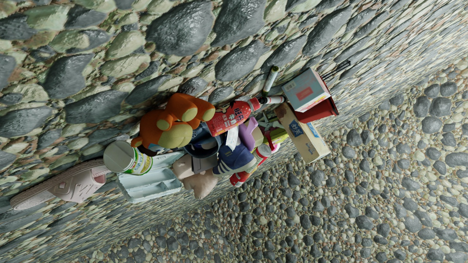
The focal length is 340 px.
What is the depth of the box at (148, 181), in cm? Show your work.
Edges: (118, 175), (179, 157)
Real size ≈ 18.3 cm
Apparent size = √((179 - 118)² + (175 - 157)²) = 64 px
Depth = focal length · real size / apparent size = 340 · 18.3 / 64 = 97.2 cm
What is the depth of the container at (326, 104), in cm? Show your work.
Edges: (320, 76), (337, 115)
Real size ≈ 13.0 cm
Apparent size = √((337 - 320)² + (115 - 76)²) = 43 px
Depth = focal length · real size / apparent size = 340 · 13.0 / 43 = 102.8 cm
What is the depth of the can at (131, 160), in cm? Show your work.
Edges: (103, 158), (152, 158)
Real size ≈ 11.0 cm
Apparent size = 152 - 103 = 49 px
Depth = focal length · real size / apparent size = 340 · 11.0 / 49 = 76.3 cm
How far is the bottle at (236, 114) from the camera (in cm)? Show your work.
Edges: (208, 127), (258, 101)
Real size ≈ 13.8 cm
Apparent size = √((258 - 208)² + (127 - 101)²) = 56 px
Depth = focal length · real size / apparent size = 340 · 13.8 / 56 = 83.8 cm
